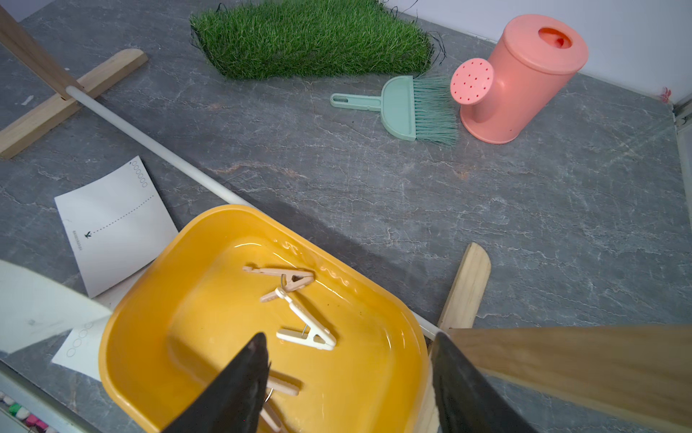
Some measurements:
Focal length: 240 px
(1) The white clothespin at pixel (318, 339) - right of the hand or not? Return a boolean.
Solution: False
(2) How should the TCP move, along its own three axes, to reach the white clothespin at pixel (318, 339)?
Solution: Left 1.2 inches, down 5.2 inches, forward 4.1 inches
